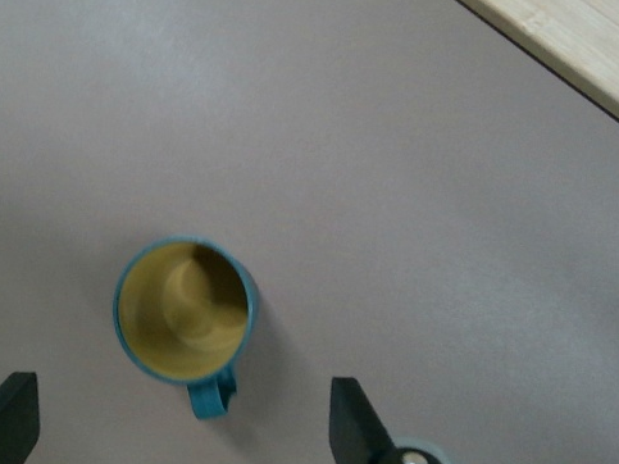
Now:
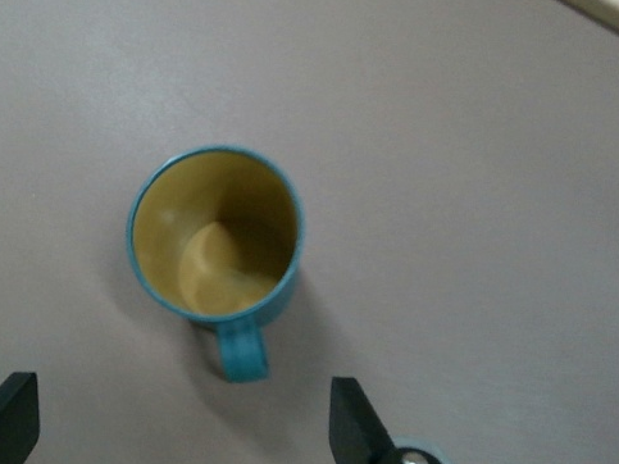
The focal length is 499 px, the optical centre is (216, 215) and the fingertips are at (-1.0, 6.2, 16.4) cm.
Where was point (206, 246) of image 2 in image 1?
[184, 280]
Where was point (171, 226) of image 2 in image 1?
[151, 279]
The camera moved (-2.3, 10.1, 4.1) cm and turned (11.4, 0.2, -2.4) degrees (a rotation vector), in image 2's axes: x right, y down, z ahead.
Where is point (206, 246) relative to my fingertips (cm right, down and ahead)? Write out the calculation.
In image 1: (184, 280)
Lens distortion: small
With the camera's turn undone = (184, 280) rotated by (-11.4, -0.2, 2.4) degrees = (176, 384)
Parallax in y = 384 - 246 = 138 px
Pixels from centre = 384 - 215 = 169 px
Depth = (focal length * move down - pixels from centre * move ahead) / parallax = (499 * 10.1 - 169 * 4.1) / 138 = (5039.9 - 692.9) / 138 = 4347 / 138 = 31.5 cm
Right of the camera = (x - centre x) * depth / focal length = (206 - 216) * 31.5 / 499 = -0.6 cm
Down from the camera = (y - centre y) * depth / focal length = (246 - 215) * 31.5 / 499 = 2.0 cm
From the fingertips = (right, down, depth) - fingertips = (-0.6, 2.0, 31.5) - (-1.0, 6.2, 16.4) = (0.4, -4.2, 15.1) cm
Would closing now pinch that exact spot? no
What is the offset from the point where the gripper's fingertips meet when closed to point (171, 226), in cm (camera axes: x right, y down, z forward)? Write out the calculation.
In image 1: (151, 279)
Lens distortion: small
With the camera's turn undone = (151, 279) rotated by (-11.4, -0.2, 2.4) degrees = (141, 381)
Parallax in y = 381 - 226 = 155 px
Pixels from centre = 381 - 215 = 166 px
Depth = (focal length * move down - pixels from centre * move ahead) / parallax = (499 * 10.1 - 166 * 4.1) / 155 = (5039.9 - 680.6) / 155 = 4359.3 / 155 = 28.1 cm
Right of the camera = (x - centre x) * depth / focal length = (171 - 216) * 28.1 / 499 = -2.5 cm
Down from the camera = (y - centre y) * depth / focal length = (226 - 215) * 28.1 / 499 = 0.6 cm
From the fingertips = (right, down, depth) - fingertips = (-2.5, 0.6, 28.1) - (-1.0, 6.2, 16.4) = (-1.5, -5.6, 11.7) cm
Would closing now pinch that exact spot? no
